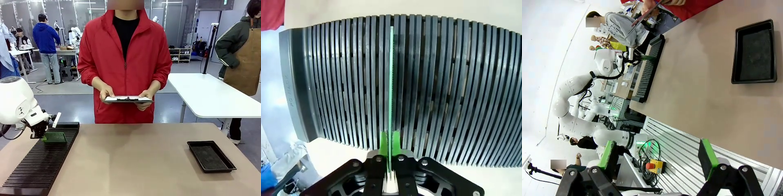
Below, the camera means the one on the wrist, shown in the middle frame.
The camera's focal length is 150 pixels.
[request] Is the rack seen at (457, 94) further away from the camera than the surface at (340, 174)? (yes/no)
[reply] yes
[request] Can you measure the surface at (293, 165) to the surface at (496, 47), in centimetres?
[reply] Approximately 241.2 cm.
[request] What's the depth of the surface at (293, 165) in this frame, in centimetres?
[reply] Approximately 168.3 cm.
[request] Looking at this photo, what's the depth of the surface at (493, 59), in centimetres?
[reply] I'd say 12.3 cm.
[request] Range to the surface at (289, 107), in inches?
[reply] Roughly 7.6 in from the viewpoint.
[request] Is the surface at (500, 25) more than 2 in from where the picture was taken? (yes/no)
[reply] yes
